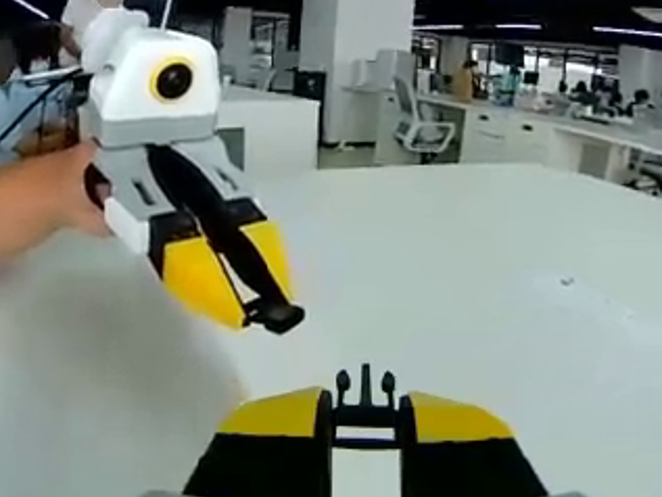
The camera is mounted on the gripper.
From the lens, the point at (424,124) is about 3164 millimeters away.
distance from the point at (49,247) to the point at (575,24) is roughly 5505 millimeters
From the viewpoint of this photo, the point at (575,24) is 4082 millimeters away.
